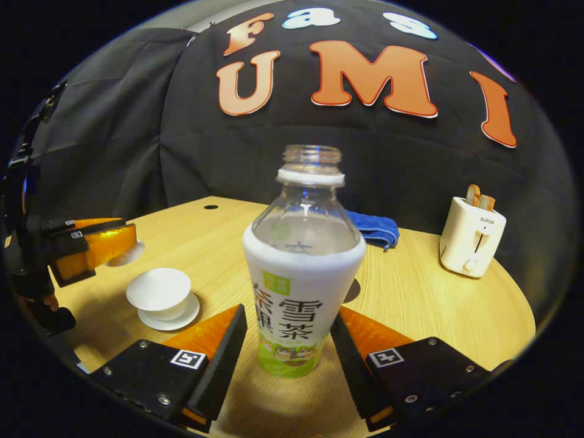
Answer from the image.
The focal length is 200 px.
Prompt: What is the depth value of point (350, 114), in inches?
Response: 17.8 inches.

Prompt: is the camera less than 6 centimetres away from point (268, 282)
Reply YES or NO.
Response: NO.

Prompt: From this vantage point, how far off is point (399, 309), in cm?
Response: 23.0 centimetres.

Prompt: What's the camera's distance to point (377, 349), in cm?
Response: 7.4 centimetres.

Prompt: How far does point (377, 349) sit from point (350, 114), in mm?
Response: 570 millimetres.

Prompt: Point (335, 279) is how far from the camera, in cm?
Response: 8.1 centimetres.

